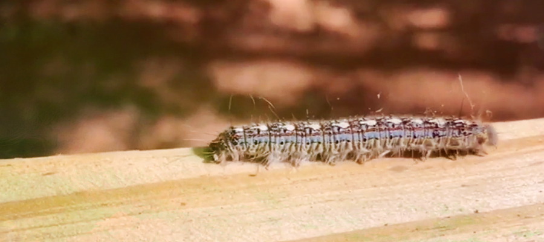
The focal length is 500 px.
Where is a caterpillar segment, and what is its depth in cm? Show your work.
Pixel: (351, 140)
Edge pixels: (208, 147), (496, 135)
Apparent size = sqrt((496 - 208)^2 + (147 - 135)^2) = 288 px
Physical size ≈ 4.1 cm
Depth = focal length * physical size / apparent size = 500 * 4.1 / 288 = 7.1 cm
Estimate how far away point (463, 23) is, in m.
0.076
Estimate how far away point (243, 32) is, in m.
0.073
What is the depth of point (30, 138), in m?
0.072
